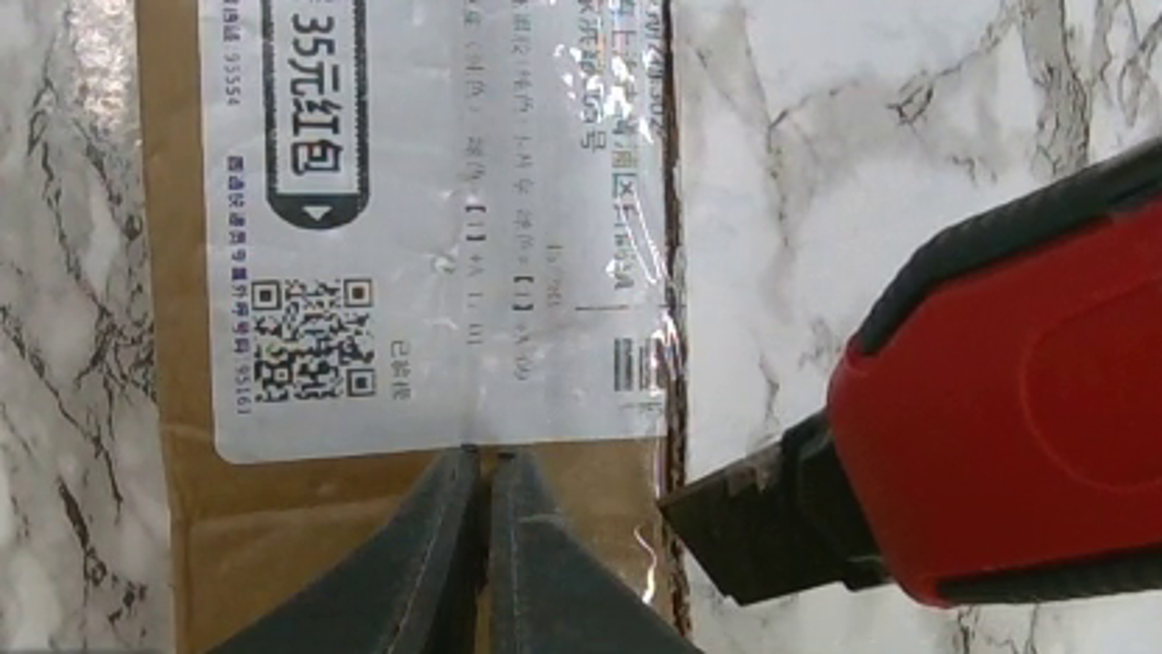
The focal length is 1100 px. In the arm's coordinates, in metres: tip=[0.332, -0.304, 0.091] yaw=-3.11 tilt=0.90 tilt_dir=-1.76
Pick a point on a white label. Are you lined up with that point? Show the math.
White label: at (439, 171)
Going straight down, the gripper lands at: (399, 429)
Offset right in the image ≈ -0.007 m, ignoring height (the point only appears right of the landing spot because of the viewpoint)
Offset up in the image ≈ 0.041 m
Image right, in the arm's axes = (cos(yaw), sin(yaw)) = (cos(-3.11), sin(-3.11)) = (-1.000, -0.032)
Image up, in the arm's axes = (-sin(yaw), cos(yaw)) = (0.032, -1.000)
Move = offset right × image right + offset up × image up = -0.007 × (-1.000, -0.032) + 0.041 × (0.032, -1.000) = (0.008, -0.041) m
Goal = tip + move = (0.332, -0.304) + (0.008, -0.041) = (0.340, -0.345) m
Length of the move = √(0.008² + (-0.041)²) = 0.042 m
Lined up (within 0.02 m)? 0.042 ≥ 0.02, so no
